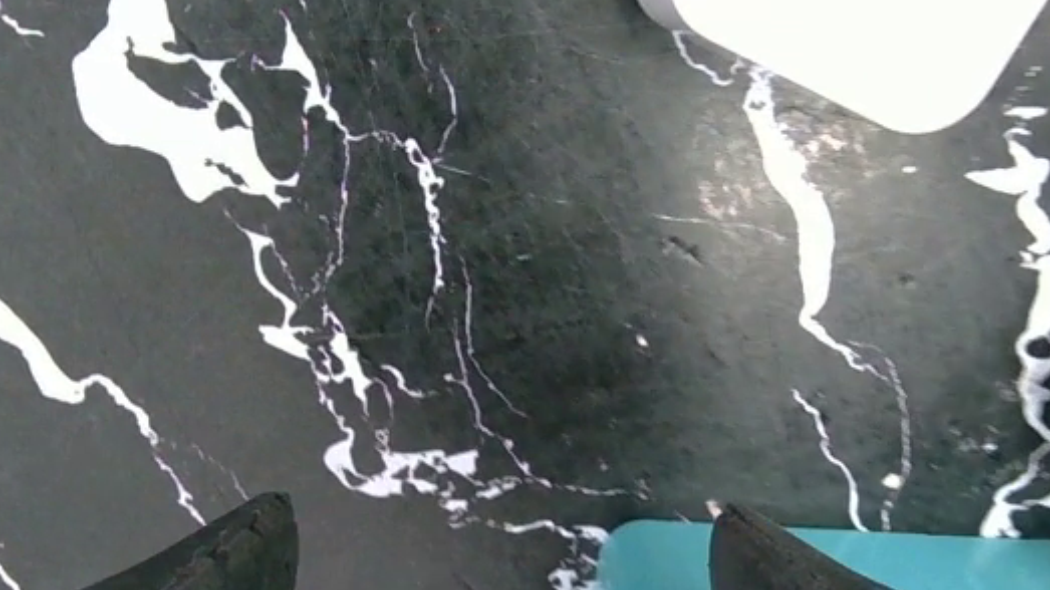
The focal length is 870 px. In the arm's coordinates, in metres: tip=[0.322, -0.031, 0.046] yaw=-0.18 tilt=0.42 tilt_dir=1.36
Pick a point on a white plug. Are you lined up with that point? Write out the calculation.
White plug: at (882, 13)
Where the gripper would land: (500, 434)
Error right in the image: about 0.050 m
Error up in the image: about 0.078 m
Image right, in the arm's axes = (cos(yaw), sin(yaw)) = (cos(-0.18), sin(-0.18)) = (0.984, -0.179)
Image up, in the arm's axes = (-sin(yaw), cos(yaw)) = (0.179, 0.984)
Move = error right * image right + error up * image up = 0.050 * (0.984, -0.179) + 0.078 * (0.179, 0.984) = (0.063, 0.068) m
Goal = tip + move = (0.322, -0.031) + (0.063, 0.068) = (0.385, 0.037) m
Distance to move = sqrt(0.063^2 + 0.068^2) = 0.093 m
Lined up (within 0.02 m)? 0.093 >= 0.02, so no
